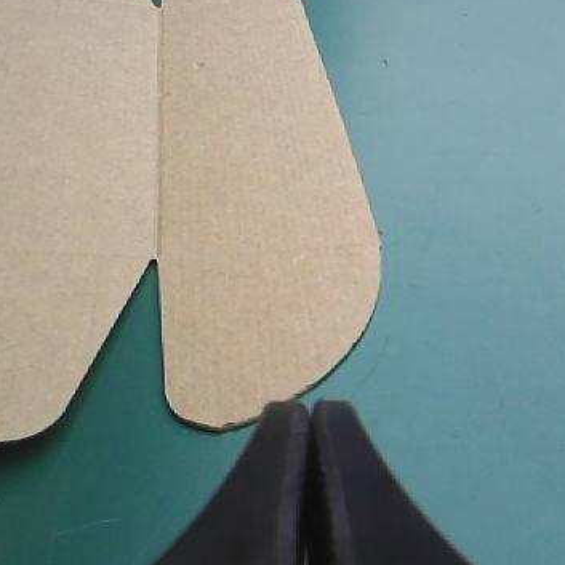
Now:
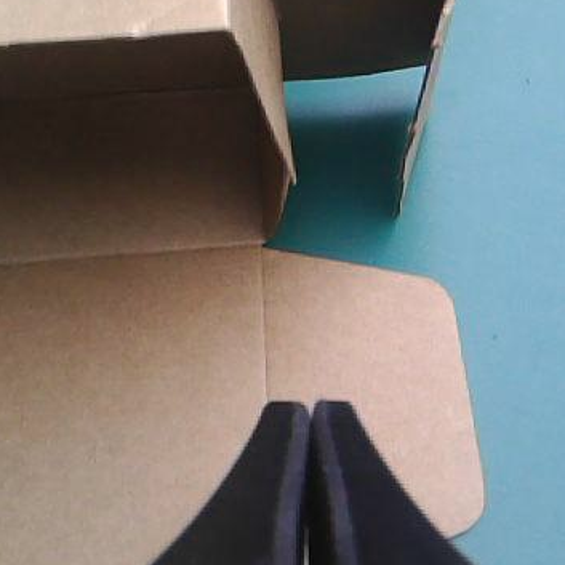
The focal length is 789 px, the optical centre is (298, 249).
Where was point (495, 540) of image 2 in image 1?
[398, 403]
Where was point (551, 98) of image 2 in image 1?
[409, 65]
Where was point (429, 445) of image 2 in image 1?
[311, 324]
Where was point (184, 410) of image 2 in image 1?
[8, 311]
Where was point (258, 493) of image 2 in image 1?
on the gripper
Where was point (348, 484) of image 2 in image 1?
on the gripper
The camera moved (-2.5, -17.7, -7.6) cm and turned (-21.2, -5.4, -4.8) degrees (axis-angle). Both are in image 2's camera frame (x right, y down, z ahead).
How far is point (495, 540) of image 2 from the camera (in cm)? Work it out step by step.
Same point in image 1: (398, 403)
Lens distortion: small
Corrected for the turn = (398, 403) rotated by (21.2, 5.4, 4.8) degrees = (474, 119)
Shift in y = 119 − 540 = -421 px
Pixels from centre = 119 − 249 = -130 px
Depth = (focal length × move down − pixels from centre × move ahead) ÷ shift = (789 × (-17.7) − (-130) × (-7.6)) ÷ (-421) = (-13965.3 − 988) ÷ (-421) = -14953.3 ÷ (-421) = 35.5 cm
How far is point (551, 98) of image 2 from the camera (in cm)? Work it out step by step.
Same point in image 1: (409, 65)
Lens distortion: small
Corrected for the turn = (409, 65) rotated by (21.2, 5.4, 4.8) degrees = (546, -281)
Shift in y = -281 − 98 = -379 px
Pixels from centre = -281 − 249 = -530 px
Depth = (focal length × move down − pixels from centre × move ahead) ÷ shift = (789 × (-17.7) − (-530) × (-7.6)) ÷ (-379) = (-13965.3 − 4028) ÷ (-379) = -17993.3 ÷ (-379) = 47.5 cm
